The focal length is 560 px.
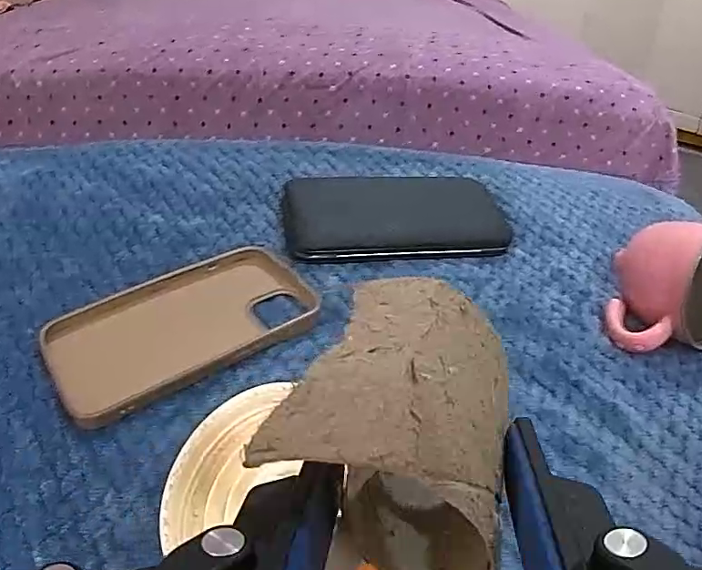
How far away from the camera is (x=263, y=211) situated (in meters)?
0.387

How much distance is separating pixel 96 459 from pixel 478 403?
0.611 feet

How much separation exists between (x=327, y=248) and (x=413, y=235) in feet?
0.190

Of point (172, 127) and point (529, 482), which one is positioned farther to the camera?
point (172, 127)

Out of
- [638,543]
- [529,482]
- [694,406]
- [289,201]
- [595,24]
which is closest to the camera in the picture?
[638,543]

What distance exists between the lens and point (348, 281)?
0.337 metres

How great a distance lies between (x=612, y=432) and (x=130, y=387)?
238 mm

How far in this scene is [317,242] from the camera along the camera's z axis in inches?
13.64

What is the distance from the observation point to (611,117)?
38.12 inches

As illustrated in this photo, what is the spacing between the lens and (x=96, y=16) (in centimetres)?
119.3

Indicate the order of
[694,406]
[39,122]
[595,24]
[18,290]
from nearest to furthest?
[694,406]
[18,290]
[39,122]
[595,24]

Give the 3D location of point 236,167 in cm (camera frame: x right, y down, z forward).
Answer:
(-8.8, -8.8, 41.7)

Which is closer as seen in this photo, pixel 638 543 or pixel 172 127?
pixel 638 543

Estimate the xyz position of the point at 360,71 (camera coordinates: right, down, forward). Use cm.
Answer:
(0.9, -37.0, 93.1)

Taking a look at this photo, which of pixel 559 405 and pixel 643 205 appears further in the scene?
pixel 643 205

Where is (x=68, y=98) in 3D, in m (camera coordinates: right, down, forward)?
(-0.521, -0.335, 0.894)

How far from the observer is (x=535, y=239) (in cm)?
39.7

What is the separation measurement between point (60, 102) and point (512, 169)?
83.6 cm

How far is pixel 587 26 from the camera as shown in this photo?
212.5 cm

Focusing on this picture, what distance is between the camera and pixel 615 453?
9.54 inches

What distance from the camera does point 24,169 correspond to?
0.405 metres

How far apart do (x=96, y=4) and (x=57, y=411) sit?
5.212ft

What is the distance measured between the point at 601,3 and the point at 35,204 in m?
2.434
